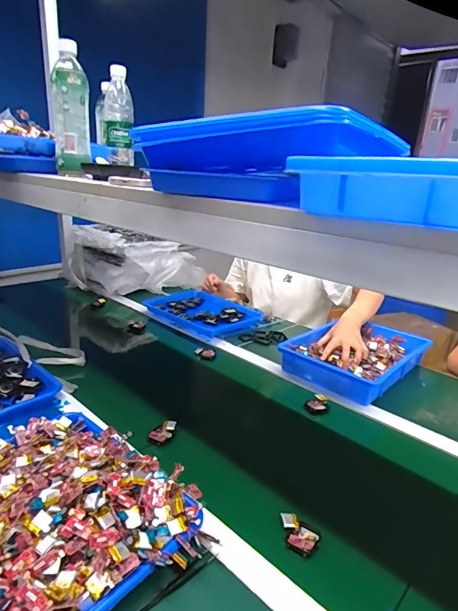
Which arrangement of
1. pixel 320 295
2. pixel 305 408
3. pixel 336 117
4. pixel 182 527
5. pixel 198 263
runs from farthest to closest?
pixel 198 263, pixel 320 295, pixel 305 408, pixel 182 527, pixel 336 117

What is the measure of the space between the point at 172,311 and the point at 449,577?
99.5 centimetres

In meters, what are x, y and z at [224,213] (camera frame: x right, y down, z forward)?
(-0.005, -0.097, 0.419)

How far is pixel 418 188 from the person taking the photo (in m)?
0.28

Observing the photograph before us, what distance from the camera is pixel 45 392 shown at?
0.74 metres

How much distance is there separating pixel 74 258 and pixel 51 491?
1.09 metres

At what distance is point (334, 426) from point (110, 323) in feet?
2.81

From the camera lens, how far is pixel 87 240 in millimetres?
1387

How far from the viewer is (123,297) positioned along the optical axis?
1.33m

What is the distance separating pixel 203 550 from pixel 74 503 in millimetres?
163

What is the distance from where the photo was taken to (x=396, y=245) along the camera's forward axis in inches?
11.91

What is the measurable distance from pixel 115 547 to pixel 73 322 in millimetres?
1235

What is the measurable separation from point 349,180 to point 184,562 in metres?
0.43

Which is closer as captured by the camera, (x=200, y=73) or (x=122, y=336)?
(x=122, y=336)

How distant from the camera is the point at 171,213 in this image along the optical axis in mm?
461

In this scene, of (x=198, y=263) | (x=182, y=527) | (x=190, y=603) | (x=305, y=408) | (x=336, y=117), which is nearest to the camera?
(x=336, y=117)

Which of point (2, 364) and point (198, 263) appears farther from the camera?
point (198, 263)

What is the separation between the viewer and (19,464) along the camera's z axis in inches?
20.87

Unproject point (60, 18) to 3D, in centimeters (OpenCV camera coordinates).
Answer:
(-51.3, -87.2, 121.8)

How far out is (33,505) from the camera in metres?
0.45

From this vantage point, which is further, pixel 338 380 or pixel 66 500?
pixel 338 380

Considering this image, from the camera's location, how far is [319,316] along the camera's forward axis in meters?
1.34

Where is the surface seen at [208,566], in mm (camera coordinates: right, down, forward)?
(-24, 307, 459)
